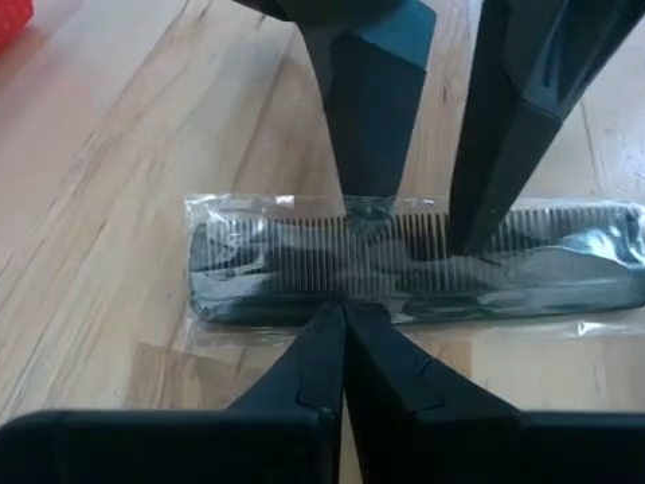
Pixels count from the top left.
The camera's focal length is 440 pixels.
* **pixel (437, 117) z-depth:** 16.6 centimetres
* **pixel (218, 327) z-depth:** 11.2 centimetres
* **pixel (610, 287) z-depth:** 11.8 centimetres
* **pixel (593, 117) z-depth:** 17.3 centimetres
